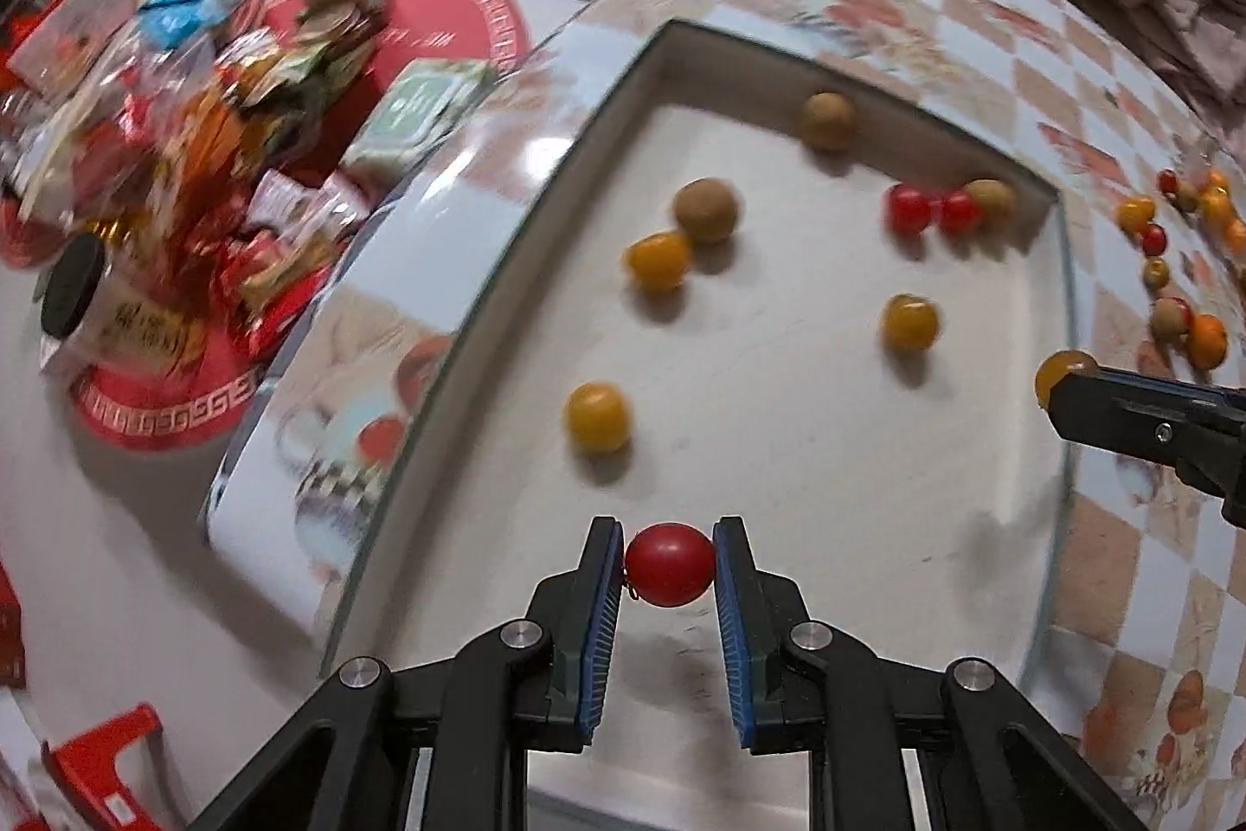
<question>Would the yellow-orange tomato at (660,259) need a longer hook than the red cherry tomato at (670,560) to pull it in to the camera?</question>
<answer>yes</answer>
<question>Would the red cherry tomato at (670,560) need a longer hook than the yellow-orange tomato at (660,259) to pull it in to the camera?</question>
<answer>no</answer>
